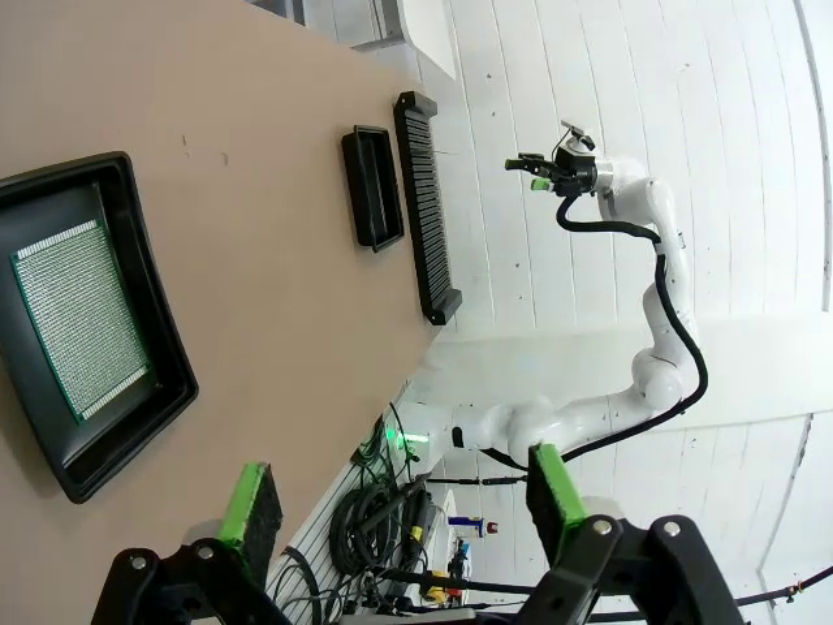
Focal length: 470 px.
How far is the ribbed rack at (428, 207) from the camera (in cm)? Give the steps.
Physical size ≈ 48.2 cm
Edge pixels: (412, 92), (443, 324)
Size in pixels = sqrt((443 - 412)^2 + (324 - 92)^2) = 234 px
Depth = focal length * physical size / size in pixels = 470 * 48.2 / 234 = 96.8 cm
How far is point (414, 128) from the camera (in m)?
0.900
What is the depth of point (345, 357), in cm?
63.3
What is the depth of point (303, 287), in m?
0.538
